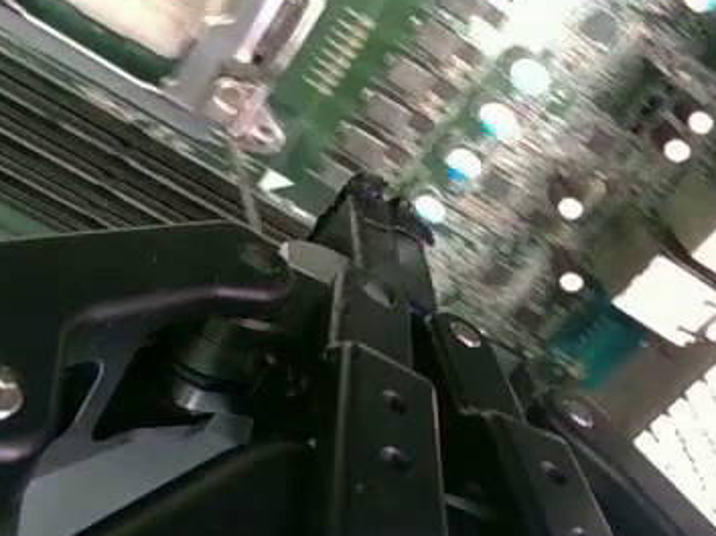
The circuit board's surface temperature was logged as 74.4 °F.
what depth is the spot near (x=246, y=183) at
Answer in inches. -> 8.3
Work out how far point (x=287, y=7) is from the camera's viewpoint. Answer in inches. -> 7.3
Which is closer: point (x=457, y=415), point (x=9, y=512)? -> point (x=9, y=512)
what's the real distance the spot near (x=246, y=183) to point (x=287, y=7)
Answer in inches. -> 1.9
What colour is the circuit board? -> Green
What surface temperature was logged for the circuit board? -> The circuit board's surface temperature was logged as 74.4 °F.
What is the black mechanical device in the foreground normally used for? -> Gripping and holding objects
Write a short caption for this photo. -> A black robotic gripper reaches towards the electronic components inside a piece of equipment.
